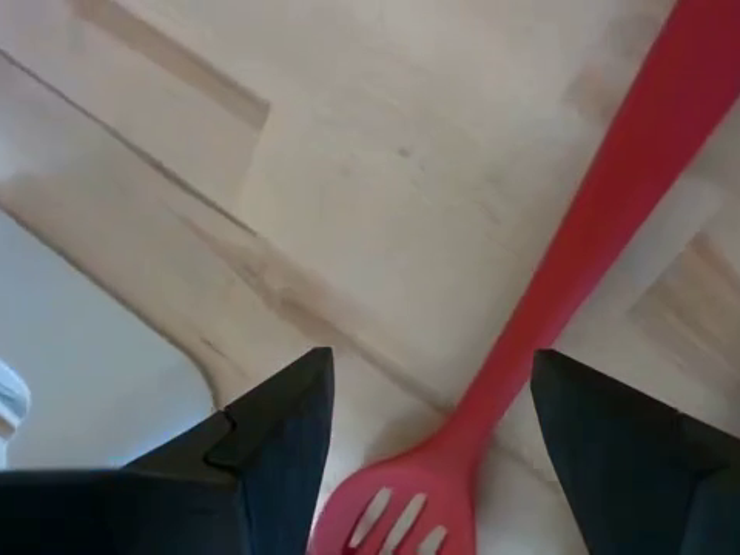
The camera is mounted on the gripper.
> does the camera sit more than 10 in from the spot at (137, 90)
No
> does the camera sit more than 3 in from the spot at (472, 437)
Yes
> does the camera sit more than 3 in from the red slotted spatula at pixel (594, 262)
Yes
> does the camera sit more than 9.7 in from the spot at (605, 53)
No
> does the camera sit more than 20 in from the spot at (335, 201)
No
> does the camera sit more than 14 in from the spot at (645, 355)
No
